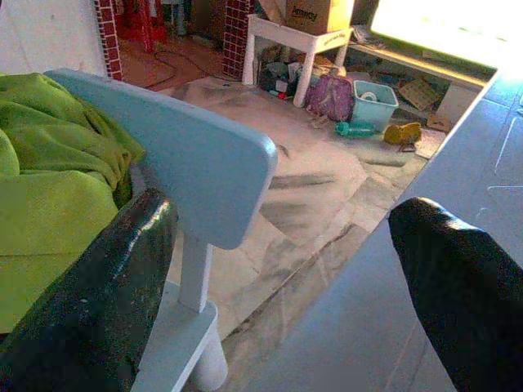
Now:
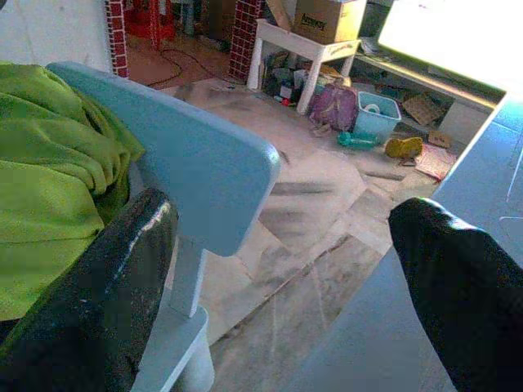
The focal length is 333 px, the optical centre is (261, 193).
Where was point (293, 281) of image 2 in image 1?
[300, 272]
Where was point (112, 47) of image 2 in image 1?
[105, 53]
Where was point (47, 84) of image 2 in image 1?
[48, 91]
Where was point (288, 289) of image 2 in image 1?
[295, 281]
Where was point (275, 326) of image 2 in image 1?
[285, 317]
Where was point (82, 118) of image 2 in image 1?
[84, 121]
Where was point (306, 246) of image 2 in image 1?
[311, 237]
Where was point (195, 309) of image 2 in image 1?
[204, 304]
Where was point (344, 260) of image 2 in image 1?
[350, 249]
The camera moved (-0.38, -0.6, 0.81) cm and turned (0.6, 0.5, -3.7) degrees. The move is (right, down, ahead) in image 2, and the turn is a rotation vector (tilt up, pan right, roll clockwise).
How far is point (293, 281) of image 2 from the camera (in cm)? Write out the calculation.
Same point in image 1: (300, 272)
Lens distortion: small
Corrected for the turn = (300, 272) rotated by (-0.6, -0.5, 3.7) degrees = (292, 278)
Parallax in y = 278 - 281 = -3 px, too small to triangulate
Depth: about 103.5 cm
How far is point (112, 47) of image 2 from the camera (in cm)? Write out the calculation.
Same point in image 1: (105, 53)
Lens distortion: small
Corrected for the turn = (105, 53) rotated by (-0.6, -0.5, 3.7) degrees = (111, 47)
Parallax in x = 111 - 112 = -1 px, too small to triangulate
Depth: about 136.5 cm
